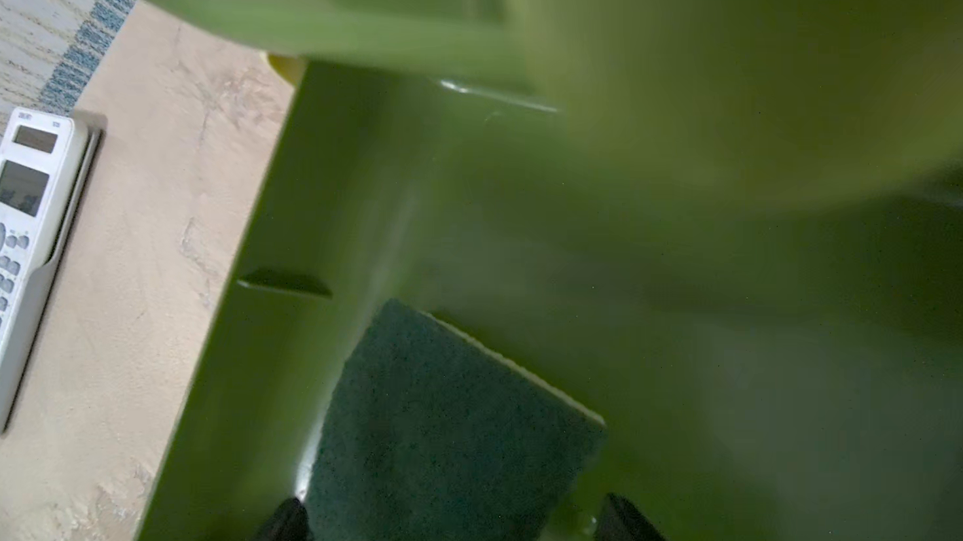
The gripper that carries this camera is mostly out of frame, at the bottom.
In order to align with the open drawer @ <235, 401>, should the arm translate left or right?

left

How far does the hand need to go straight ahead to be even with the open drawer @ <235, 401>? Answer in mm. A rough figure will do.

39 millimetres

